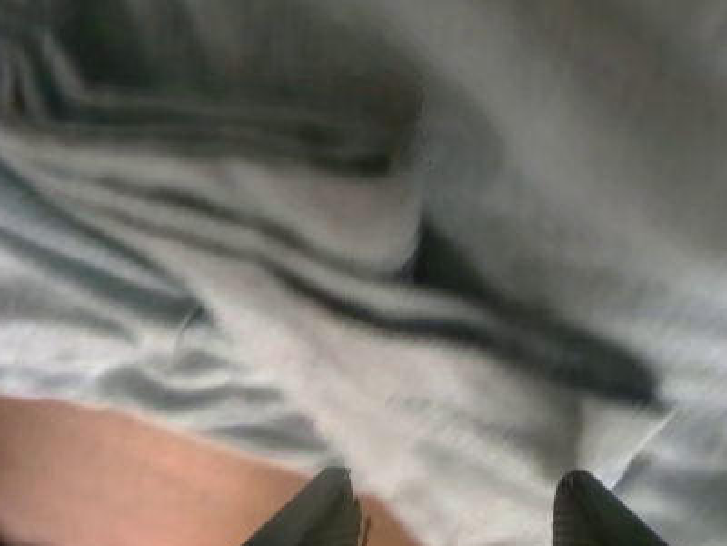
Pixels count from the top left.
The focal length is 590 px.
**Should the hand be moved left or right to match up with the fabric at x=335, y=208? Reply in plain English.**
I'm going with left.

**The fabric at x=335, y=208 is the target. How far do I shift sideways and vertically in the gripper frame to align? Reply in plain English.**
It's 0.9 inches left and 1.4 inches up in the gripper's frame.

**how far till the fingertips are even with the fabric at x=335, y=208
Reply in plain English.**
Around 1.6 inches to go.

